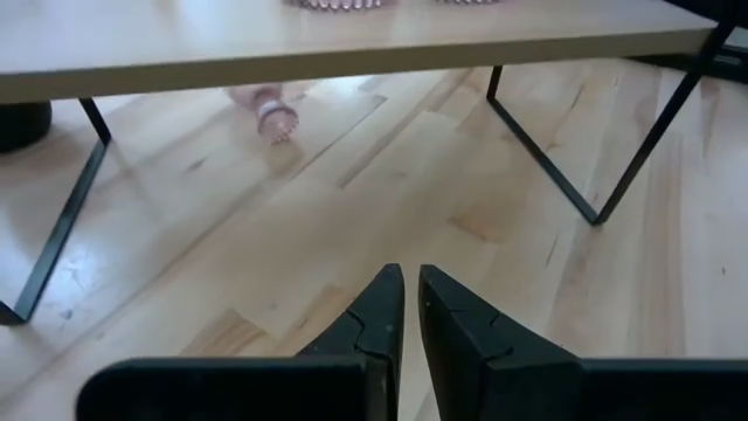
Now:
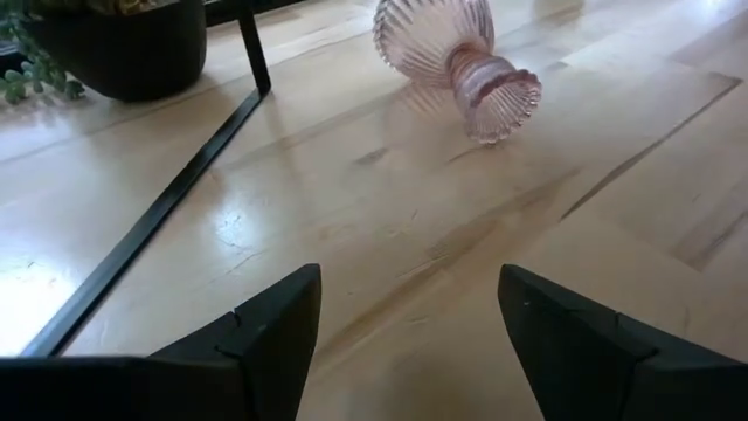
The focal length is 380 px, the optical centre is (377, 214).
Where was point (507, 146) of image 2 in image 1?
[269, 149]
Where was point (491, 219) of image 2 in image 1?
[259, 186]
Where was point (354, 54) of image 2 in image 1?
[174, 98]
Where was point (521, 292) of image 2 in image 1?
on the gripper
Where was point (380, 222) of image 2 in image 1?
[202, 199]
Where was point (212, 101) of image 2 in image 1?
[66, 146]
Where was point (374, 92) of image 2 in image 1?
[189, 127]
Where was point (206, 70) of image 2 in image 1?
[54, 122]
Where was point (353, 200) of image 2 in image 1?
[186, 191]
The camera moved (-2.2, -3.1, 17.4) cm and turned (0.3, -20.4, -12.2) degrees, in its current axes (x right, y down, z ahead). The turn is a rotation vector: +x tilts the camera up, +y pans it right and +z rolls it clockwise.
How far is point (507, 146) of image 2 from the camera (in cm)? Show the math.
Match in image 1: (269, 149)
Lens distortion: small
Without the rotation = (269, 149) rotated by (-0.3, 20.4, 12.2) degrees = (422, 146)
Parallax in x = 422 - 507 = -85 px
Pixels from centre = 422 - 377 = 45 px
Depth = (focal length · move right - pixels from centre · move ahead) / parallax = (380 · (-2.2) - 45 · 17.4) / (-85) = (-836 - 783) / (-85) = -1619 / (-85) = 19.0 cm
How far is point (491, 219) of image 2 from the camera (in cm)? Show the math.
Match in image 1: (259, 186)
Lens distortion: small
Without the rotation = (259, 186) rotated by (-0.3, 20.4, 12.2) degrees = (405, 180)
Parallax in x = 405 - 491 = -86 px
Pixels from centre = 405 - 377 = 28 px
Depth = (focal length · move right - pixels from centre · move ahead) / parallax = (380 · (-2.2) - 28 · 17.4) / (-86) = (-836 - 487.2) / (-86) = -1323.2 / (-86) = 15.4 cm
